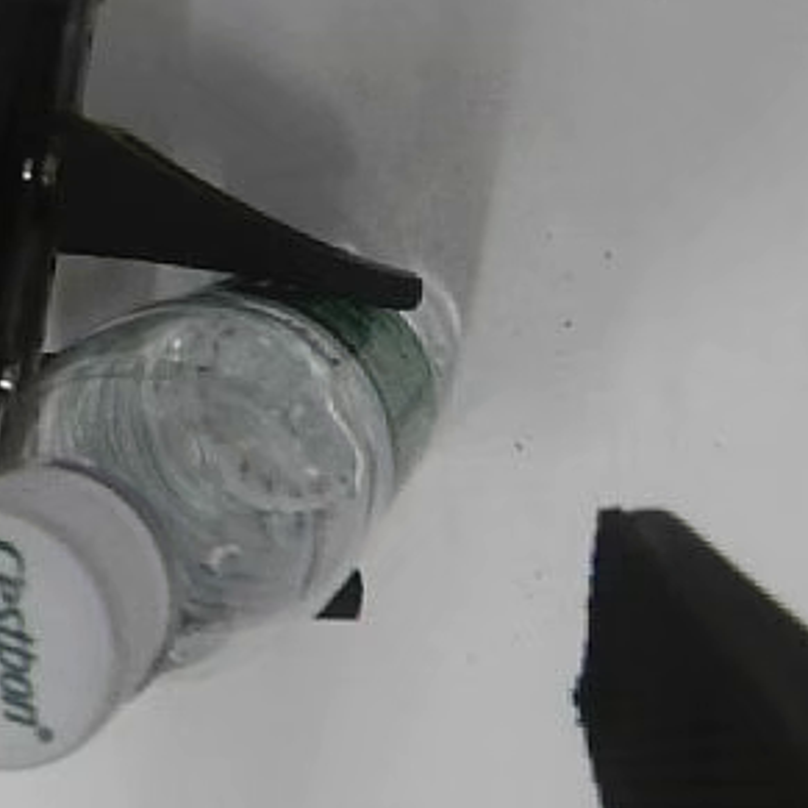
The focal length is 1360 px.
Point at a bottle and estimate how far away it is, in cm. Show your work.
Location: (206, 462)
Edges: (100, 329), (266, 621)
Size in pixels = sqrt((266 - 100)**2 + (621 - 329)**2) = 336 px
Real size ~ 5.2 cm
Depth = focal length * real size / size in pixels = 1360 * 5.2 / 336 = 21.0 cm
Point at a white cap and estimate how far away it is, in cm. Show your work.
Location: (70, 615)
Edges: (38, 468), (84, 739)
Size in pixels = sqrt((84 - 38)**2 + (739 - 468)**2) = 275 px
Real size ~ 3.0 cm
Depth = focal length * real size / size in pixels = 1360 * 3.0 / 275 = 14.8 cm
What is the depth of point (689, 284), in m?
0.287
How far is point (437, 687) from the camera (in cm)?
32.3
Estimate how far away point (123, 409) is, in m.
0.201
